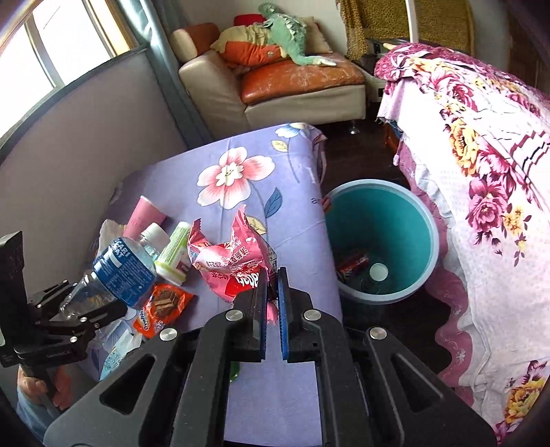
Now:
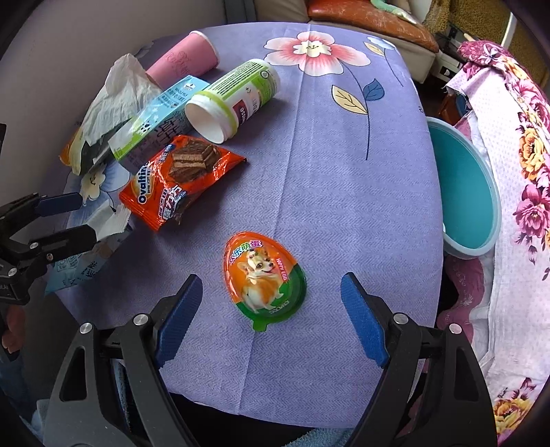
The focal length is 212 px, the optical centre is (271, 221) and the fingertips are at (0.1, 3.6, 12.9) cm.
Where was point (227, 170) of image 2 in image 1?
[186, 304]
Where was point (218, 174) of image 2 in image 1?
[181, 308]
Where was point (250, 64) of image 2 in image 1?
[179, 230]
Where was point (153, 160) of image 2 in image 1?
[145, 306]
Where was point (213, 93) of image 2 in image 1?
[163, 262]
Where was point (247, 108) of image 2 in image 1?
[186, 264]
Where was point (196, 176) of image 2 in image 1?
[169, 313]
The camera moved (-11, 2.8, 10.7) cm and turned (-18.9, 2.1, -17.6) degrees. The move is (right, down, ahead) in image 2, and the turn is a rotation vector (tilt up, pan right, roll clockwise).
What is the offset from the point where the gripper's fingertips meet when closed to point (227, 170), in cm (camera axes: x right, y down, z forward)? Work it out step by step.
Match in image 1: (186, 304)
Lens distortion: too large to triangulate
Depth ≈ 16.8 cm
Right of the camera ≈ -3.6 cm
Down from the camera ≈ -4.2 cm
Offset = (right, down, depth) − fingertips = (-3.6, -4.2, 16.8) − (0.1, 3.6, 12.9) = (-3.7, -7.8, 3.9) cm
Between the fingers? no
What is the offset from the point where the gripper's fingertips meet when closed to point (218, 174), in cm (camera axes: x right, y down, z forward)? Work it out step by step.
Match in image 1: (181, 308)
Lens distortion: too large to triangulate
Depth ≈ 16.4 cm
Right of the camera ≈ -4.3 cm
Down from the camera ≈ -3.8 cm
Offset = (right, down, depth) − fingertips = (-4.3, -3.8, 16.4) − (0.1, 3.6, 12.9) = (-4.4, -7.4, 3.5) cm
Between the fingers? no
